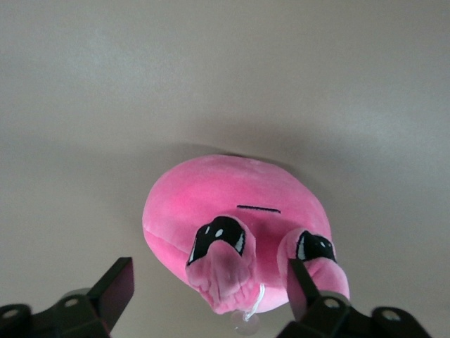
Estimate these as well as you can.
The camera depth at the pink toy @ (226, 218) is 19.3 cm.
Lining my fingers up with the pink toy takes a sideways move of 0.9 cm to the right.
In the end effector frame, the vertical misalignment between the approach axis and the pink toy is 2.7 cm up.
